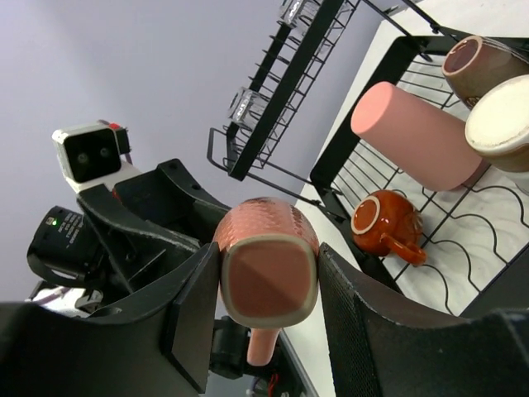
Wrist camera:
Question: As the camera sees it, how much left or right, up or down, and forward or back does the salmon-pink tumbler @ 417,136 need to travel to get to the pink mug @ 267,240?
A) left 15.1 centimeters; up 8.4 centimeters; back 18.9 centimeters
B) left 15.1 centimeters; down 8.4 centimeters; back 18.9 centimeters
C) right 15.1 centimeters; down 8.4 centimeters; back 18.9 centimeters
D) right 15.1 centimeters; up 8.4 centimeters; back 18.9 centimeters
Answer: B

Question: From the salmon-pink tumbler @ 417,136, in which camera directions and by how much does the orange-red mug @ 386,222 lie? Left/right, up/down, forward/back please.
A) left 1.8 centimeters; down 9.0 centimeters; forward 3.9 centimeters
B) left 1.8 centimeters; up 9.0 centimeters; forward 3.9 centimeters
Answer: A

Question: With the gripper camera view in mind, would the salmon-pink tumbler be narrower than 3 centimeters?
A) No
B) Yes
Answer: A

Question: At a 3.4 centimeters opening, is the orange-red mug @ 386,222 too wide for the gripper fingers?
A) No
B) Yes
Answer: B

